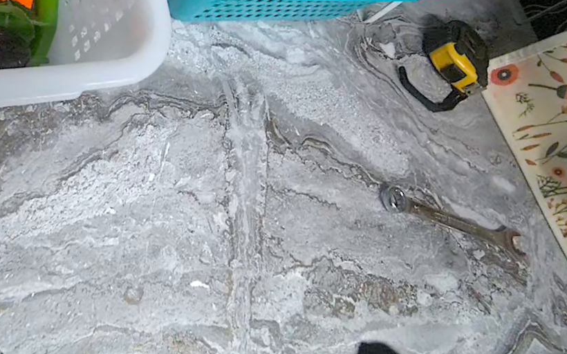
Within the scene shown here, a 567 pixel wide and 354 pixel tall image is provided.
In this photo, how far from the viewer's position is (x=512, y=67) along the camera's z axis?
2.010 ft

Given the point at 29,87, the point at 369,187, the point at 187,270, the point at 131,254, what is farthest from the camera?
the point at 369,187

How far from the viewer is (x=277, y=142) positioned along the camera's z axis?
1.370 ft

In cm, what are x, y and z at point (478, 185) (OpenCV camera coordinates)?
(18.6, 0.2, 56.6)

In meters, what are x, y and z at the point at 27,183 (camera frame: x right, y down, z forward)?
(-0.166, 0.006, 0.276)

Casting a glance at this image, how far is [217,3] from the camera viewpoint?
0.34m

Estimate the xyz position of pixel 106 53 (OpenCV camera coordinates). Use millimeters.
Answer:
(-108, -71, 266)

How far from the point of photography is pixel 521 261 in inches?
22.46

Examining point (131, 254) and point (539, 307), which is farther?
point (539, 307)

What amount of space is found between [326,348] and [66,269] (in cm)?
20.8

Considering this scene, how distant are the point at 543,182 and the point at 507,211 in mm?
68

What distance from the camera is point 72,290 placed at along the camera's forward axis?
28.3 centimetres

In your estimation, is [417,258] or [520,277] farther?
[520,277]

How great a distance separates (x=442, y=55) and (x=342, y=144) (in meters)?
0.17

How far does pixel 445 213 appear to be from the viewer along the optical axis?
0.52 m

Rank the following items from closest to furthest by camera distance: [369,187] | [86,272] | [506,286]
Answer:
[86,272]
[369,187]
[506,286]

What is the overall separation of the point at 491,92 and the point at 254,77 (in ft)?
1.08

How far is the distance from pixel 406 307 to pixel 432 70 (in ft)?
0.82

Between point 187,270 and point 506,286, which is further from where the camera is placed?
point 506,286

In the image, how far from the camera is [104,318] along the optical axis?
293 mm

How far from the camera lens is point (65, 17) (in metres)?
0.30

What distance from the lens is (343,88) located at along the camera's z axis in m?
0.48

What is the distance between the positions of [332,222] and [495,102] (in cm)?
29.8
